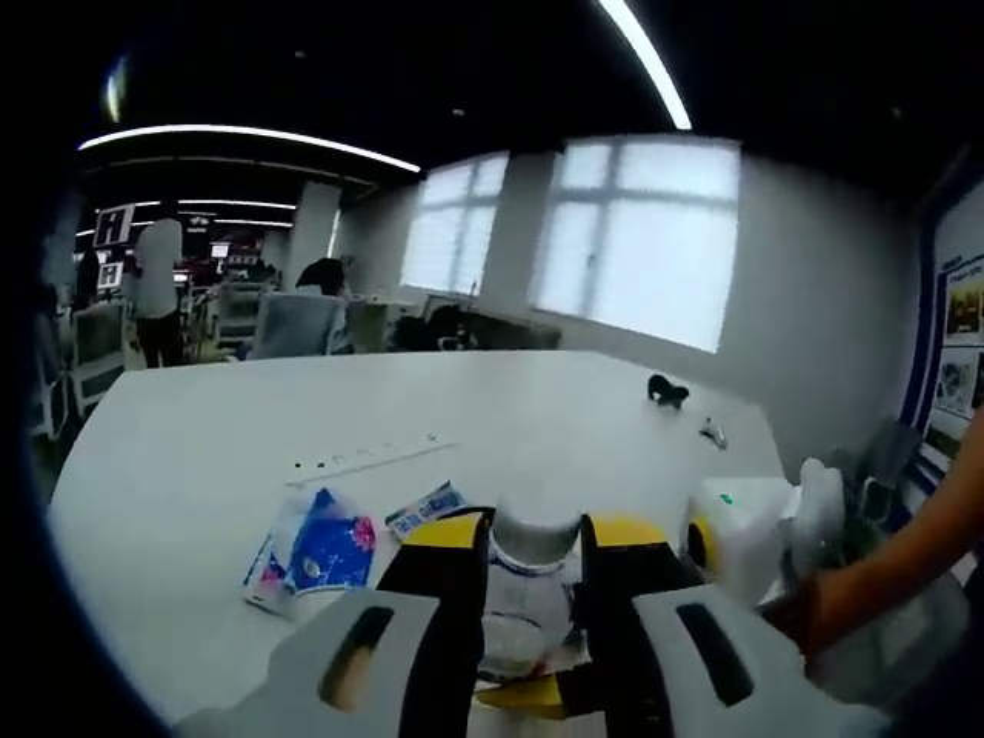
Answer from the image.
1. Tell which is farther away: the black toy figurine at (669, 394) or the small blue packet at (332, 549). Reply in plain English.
The black toy figurine, by depth.
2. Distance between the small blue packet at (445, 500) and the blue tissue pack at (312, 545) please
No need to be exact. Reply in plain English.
Looks like 16 cm.
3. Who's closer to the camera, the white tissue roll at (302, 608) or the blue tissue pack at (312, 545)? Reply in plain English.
The white tissue roll is nearer.
